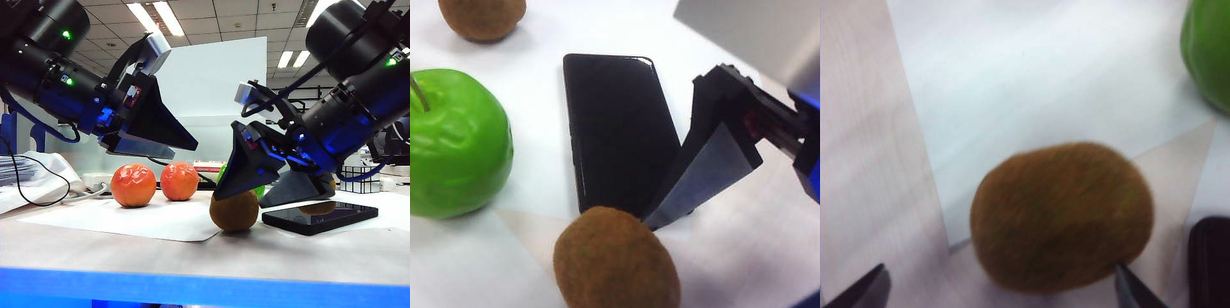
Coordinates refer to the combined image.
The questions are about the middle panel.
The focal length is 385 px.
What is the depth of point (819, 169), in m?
0.159
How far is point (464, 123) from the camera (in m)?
0.190
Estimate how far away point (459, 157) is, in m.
0.187
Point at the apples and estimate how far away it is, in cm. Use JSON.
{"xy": [431, 140], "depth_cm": 18.2}
